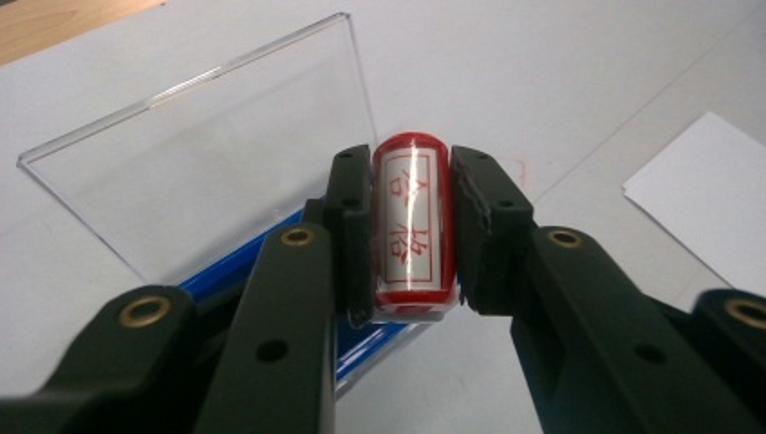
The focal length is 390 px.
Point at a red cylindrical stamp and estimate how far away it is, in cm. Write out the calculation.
Location: (411, 158)
Opposite edges: (409, 132), (416, 315)
Apparent span = sqrt((416 - 409)^2 + (315 - 132)^2) = 183 px
Actual span ≈ 4.9 cm
Depth = focal length * actual span / apparent span = 390 * 4.9 / 183 = 10.4 cm
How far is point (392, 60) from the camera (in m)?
0.29
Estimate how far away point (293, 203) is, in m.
0.23
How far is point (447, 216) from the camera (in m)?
0.10
